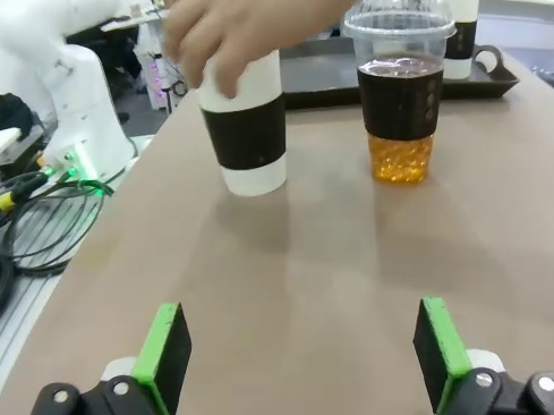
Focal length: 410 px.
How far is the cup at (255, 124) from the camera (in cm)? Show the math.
Real size ≈ 6.7 cm
Endpoints: (209, 130), (284, 121)
Apparent size = √((284 - 209)² + (130 - 121)²) = 76 px
Depth = focal length × real size / apparent size = 410 × 6.7 / 76 = 36.1 cm
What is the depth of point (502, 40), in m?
4.02
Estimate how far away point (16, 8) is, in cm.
50.3
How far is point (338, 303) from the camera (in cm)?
26.8
